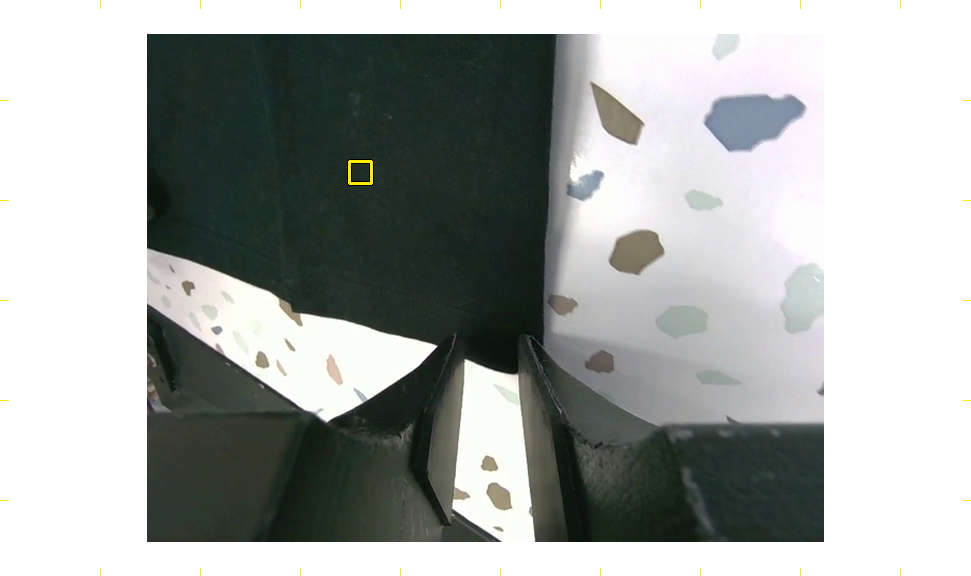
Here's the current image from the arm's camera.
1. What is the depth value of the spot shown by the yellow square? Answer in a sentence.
The spot shown by the yellow square sits 15.7 centimeters from the camera.
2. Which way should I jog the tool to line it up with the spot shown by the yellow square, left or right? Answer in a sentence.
Aligning the TCP with the spot shown by the yellow square requires a shift to the left.
